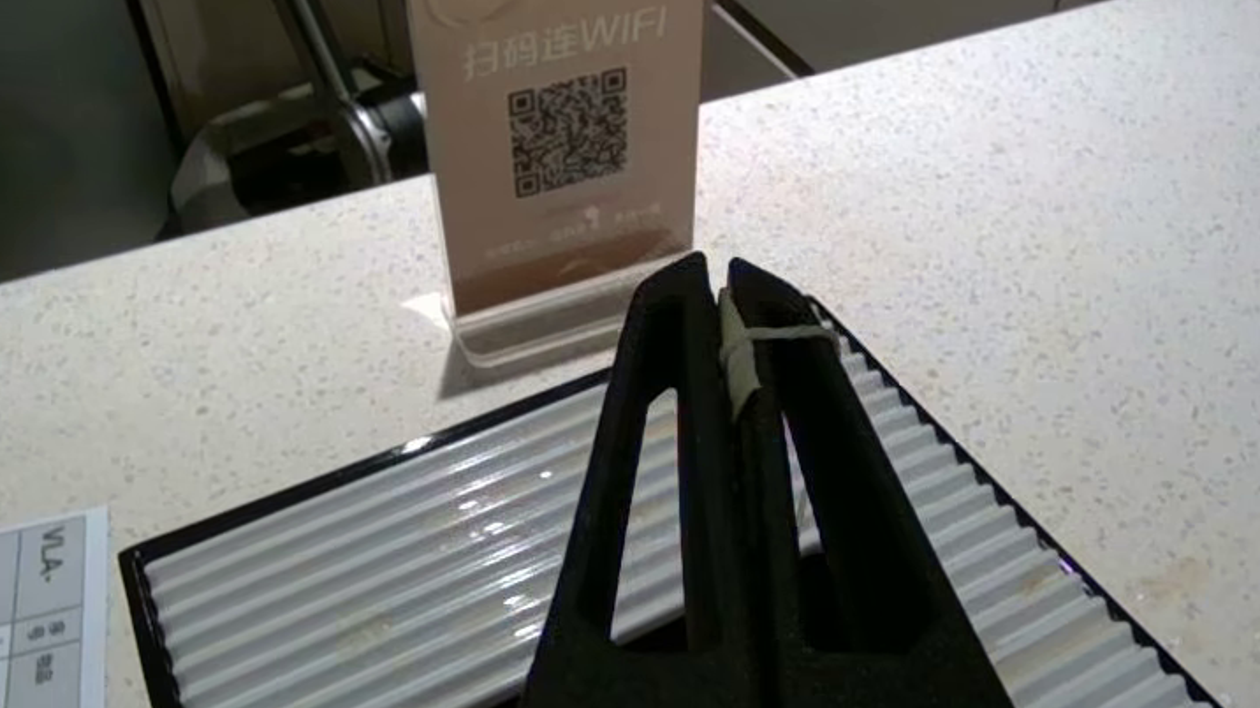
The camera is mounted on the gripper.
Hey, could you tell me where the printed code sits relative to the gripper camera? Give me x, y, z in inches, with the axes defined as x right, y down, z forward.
(-0.8, -3.3, 15.4)

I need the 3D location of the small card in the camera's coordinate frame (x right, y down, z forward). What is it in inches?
(-0.8, -4.5, 14.3)

